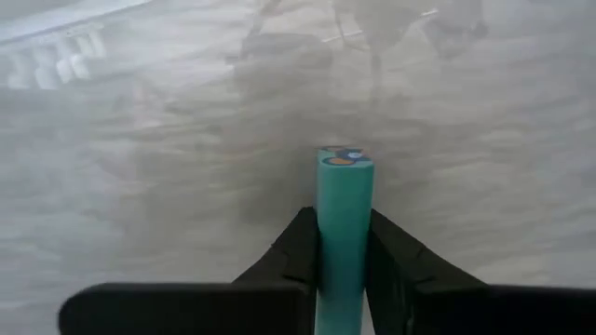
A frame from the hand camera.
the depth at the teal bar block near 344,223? 83 millimeters
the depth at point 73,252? 106 millimeters
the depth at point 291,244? 76 millimeters
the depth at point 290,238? 79 millimeters
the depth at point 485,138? 105 millimeters
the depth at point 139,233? 106 millimeters
